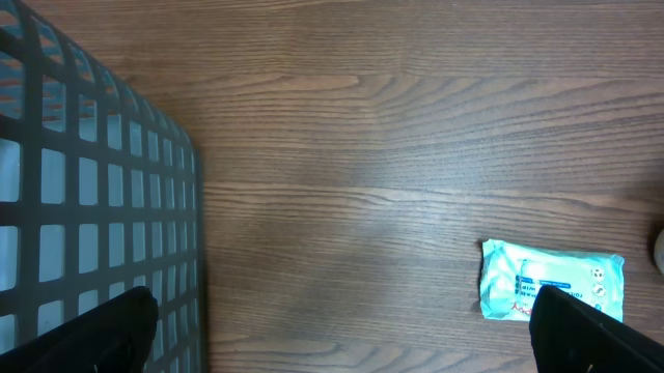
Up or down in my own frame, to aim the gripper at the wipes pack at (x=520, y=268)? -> down
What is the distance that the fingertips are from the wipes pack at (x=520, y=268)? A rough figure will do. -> 28 centimetres
